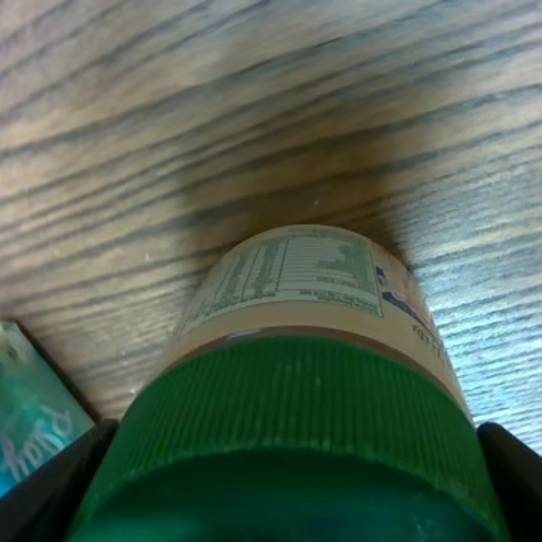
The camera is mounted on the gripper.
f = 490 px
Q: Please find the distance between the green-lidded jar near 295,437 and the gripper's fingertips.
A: 3.9 centimetres
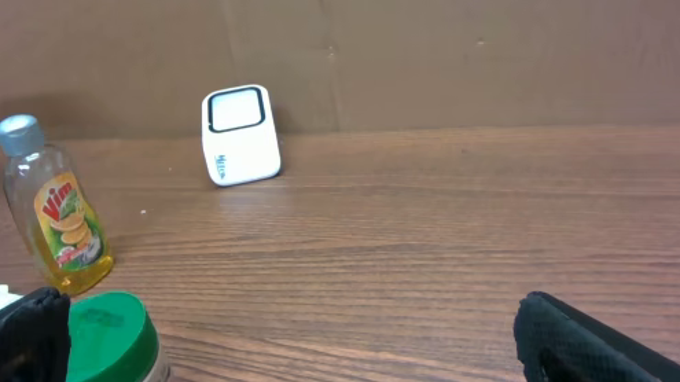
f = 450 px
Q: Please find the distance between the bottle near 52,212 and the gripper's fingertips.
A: 35.5 centimetres
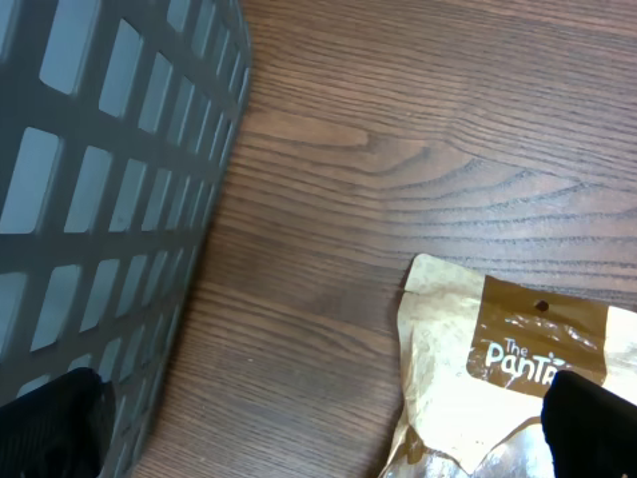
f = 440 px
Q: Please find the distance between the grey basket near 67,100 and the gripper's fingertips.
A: 9.7 centimetres
